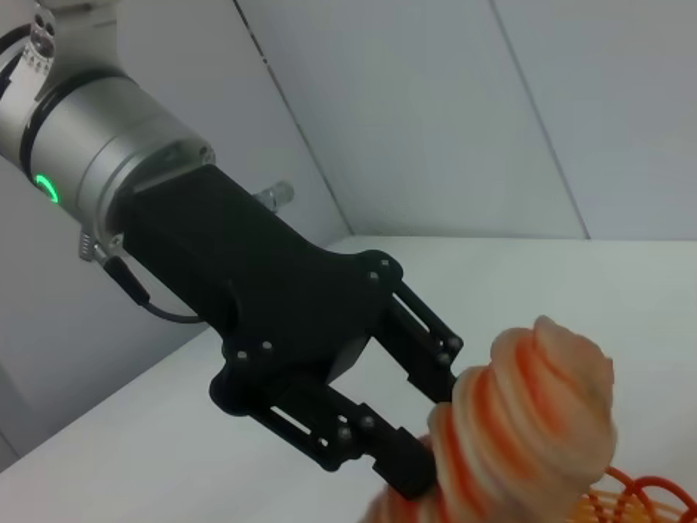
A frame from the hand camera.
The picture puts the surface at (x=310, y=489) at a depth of 21.1 in.
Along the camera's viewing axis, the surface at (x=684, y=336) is 19.2 in out.
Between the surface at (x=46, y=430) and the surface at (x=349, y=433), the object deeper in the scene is the surface at (x=46, y=430).
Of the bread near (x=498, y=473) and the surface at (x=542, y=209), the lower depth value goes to the bread near (x=498, y=473).
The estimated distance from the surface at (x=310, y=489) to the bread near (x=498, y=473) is 11.7 in.
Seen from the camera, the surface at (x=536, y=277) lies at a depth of 25.6 in.
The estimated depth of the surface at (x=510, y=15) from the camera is 23.7 in.
